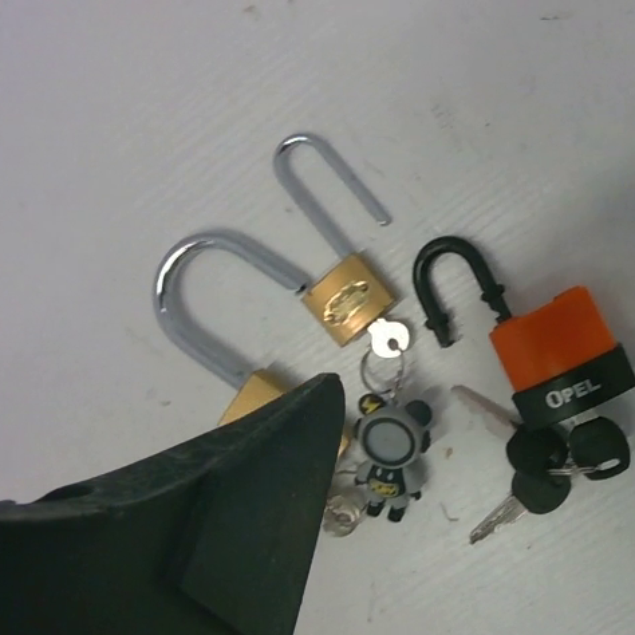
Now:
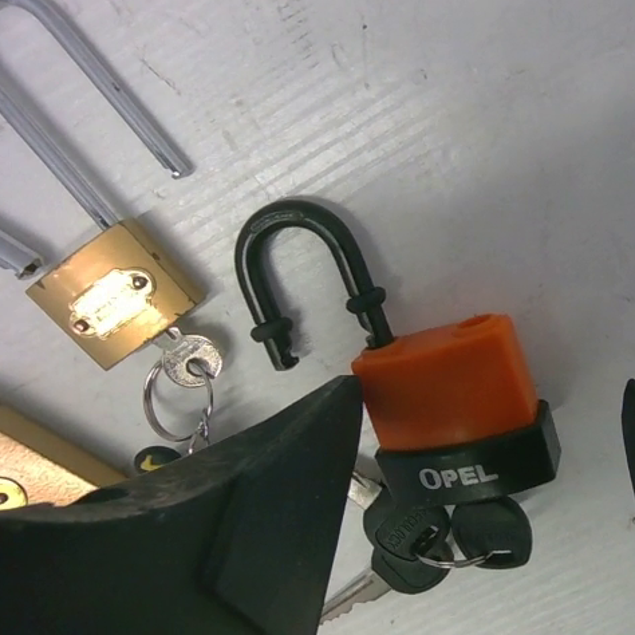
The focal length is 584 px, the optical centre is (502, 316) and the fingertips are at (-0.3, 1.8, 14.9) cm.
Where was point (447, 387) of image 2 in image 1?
[549, 337]
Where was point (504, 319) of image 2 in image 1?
[584, 289]
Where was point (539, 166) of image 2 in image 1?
[601, 192]
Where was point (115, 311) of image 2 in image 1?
[349, 308]
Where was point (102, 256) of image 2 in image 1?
[342, 275]
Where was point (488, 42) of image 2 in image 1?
[561, 121]
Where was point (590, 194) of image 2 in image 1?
out of view
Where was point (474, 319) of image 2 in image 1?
[564, 292]
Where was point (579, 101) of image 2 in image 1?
[622, 148]
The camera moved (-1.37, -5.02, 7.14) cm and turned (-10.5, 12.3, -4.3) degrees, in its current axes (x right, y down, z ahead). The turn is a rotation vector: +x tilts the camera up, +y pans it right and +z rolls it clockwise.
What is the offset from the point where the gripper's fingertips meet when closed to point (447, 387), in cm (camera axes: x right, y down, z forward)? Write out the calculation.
Same point in image 1: (549, 337)
Lens distortion: small
Corrected for the turn = (549, 337) rotated by (10.5, -12.3, 4.3) degrees = (425, 228)
Shift in y = 228 - 387 = -159 px
Pixels from centre = 228 - 316 = -88 px
Depth = (focal length * move down - pixels from centre * move ahead) / shift = (584 * (-5.02) - (-88) * 7.14) / (-159) = (-2931.68 - (-628.32)) / (-159) = -2303.36 / (-159) = 14.5 cm
Right of the camera = (x - centre x) * depth / focal length = (447 - 502) * 14.5 / 584 = -1.4 cm
Down from the camera = (y - centre y) * depth / focal length = (387 - 316) * 14.5 / 584 = 1.8 cm
From the fingertips = (right, down, depth) - fingertips = (-1.4, 1.8, 14.5) - (-0.3, 1.8, 14.9) = (-1.1, 0.0, -0.4) cm
Between the fingers? yes
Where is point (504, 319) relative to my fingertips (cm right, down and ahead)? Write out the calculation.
Same point in image 1: (584, 289)
Lens distortion: small
Corrected for the turn = (584, 289) rotated by (10.5, -12.3, 4.3) degrees = (464, 182)
Shift in y = 182 - 319 = -137 px
Pixels from centre = 182 - 316 = -134 px
Depth = (focal length * move down - pixels from centre * move ahead) / shift = (584 * (-5.02) - (-134) * 7.14) / (-137) = (-2931.68 - (-956.76)) / (-137) = -1974.92 / (-137) = 14.4 cm
Right of the camera = (x - centre x) * depth / focal length = (504 - 502) * 14.4 / 584 = 0.0 cm
Down from the camera = (y - centre y) * depth / focal length = (319 - 316) * 14.4 / 584 = 0.1 cm
From the fingertips = (right, down, depth) - fingertips = (0.0, 0.1, 14.4) - (-0.3, 1.8, 14.9) = (0.3, -1.7, -0.5) cm
Between the fingers? maybe
